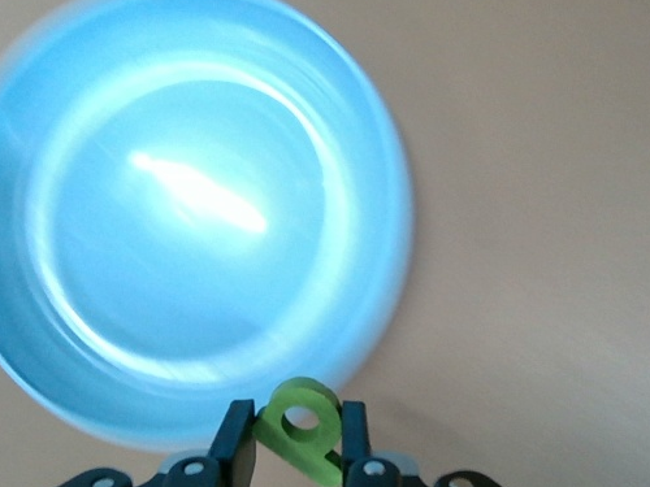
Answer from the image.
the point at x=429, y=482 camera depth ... 218 mm
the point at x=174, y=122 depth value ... 236 mm
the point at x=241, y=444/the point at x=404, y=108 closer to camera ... the point at x=241, y=444
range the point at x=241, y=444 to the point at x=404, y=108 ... 165 mm
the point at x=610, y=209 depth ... 222 mm
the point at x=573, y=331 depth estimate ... 219 mm
